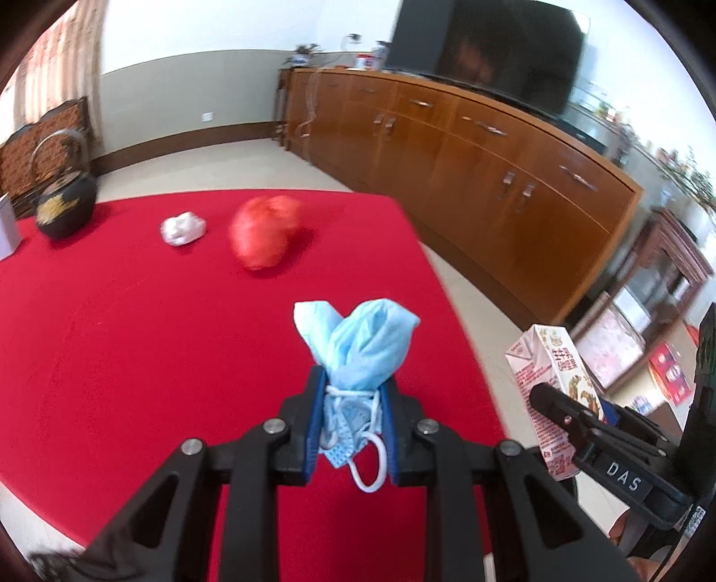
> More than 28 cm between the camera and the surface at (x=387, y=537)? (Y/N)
N
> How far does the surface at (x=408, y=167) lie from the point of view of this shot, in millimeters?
That's 1173 mm.
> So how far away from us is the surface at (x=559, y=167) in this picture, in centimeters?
About 62.6 cm.
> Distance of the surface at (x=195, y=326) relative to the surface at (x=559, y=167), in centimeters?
I get 105.8 cm.
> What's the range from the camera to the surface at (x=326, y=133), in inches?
Its depth is about 61.7 in.
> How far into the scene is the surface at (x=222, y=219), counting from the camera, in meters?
Approximately 0.350 m.
